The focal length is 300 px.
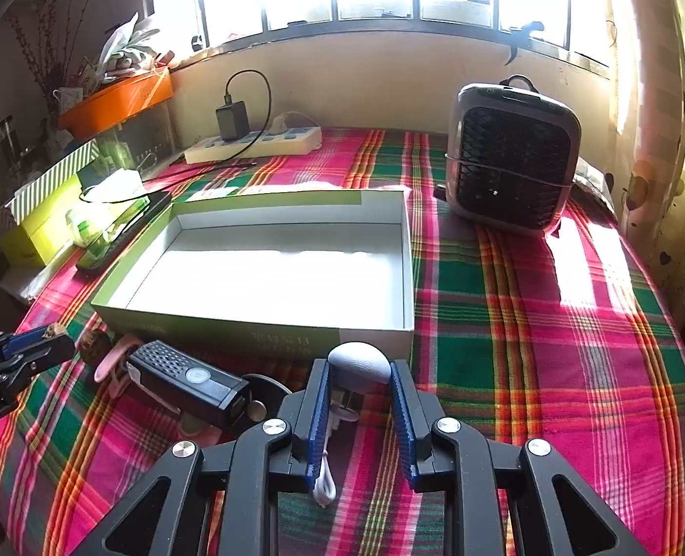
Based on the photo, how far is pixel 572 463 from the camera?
107 mm

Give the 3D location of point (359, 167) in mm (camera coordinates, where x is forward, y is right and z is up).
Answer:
(384, 22, 147)

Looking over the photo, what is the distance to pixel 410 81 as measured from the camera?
17.32 inches

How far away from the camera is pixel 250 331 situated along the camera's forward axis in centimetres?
16.1

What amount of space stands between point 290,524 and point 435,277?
193 millimetres

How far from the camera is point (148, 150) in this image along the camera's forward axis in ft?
1.67

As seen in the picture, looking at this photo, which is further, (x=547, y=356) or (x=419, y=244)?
(x=419, y=244)

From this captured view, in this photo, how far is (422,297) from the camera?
210 millimetres

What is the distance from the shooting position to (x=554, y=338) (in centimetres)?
17.1

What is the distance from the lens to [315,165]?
39.9cm

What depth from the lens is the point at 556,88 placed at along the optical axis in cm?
35.3

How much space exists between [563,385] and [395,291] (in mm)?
136

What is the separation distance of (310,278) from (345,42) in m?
0.46

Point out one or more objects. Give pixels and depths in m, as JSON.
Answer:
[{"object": "pink strip", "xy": [115, 361], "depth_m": 0.157}]

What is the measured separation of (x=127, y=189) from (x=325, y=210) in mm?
335

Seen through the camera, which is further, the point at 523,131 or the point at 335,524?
the point at 523,131

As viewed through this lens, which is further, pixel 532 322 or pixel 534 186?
pixel 534 186

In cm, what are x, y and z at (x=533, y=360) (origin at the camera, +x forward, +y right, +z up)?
(16.1, 12.3, -5.3)
